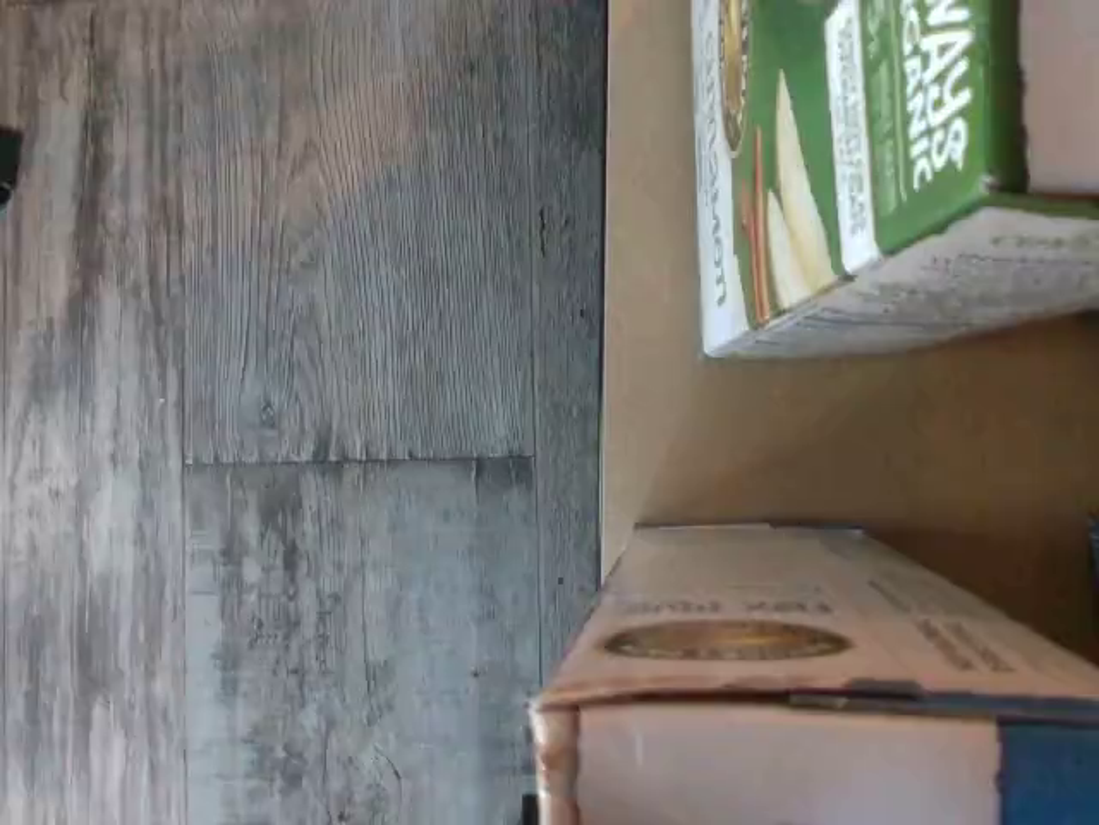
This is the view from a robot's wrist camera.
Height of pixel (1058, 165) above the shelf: 20.1 centimeters
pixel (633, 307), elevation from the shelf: 0.0 centimeters
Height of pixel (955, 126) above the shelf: 19.6 centimeters
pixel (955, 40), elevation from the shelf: 19.7 centimeters
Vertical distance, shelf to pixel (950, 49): 19.6 centimeters
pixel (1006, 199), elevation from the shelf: 20.0 centimeters
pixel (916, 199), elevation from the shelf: 18.5 centimeters
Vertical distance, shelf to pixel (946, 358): 0.0 centimeters
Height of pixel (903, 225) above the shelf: 18.0 centimeters
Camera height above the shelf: 30.7 centimeters
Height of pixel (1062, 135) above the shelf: 20.1 centimeters
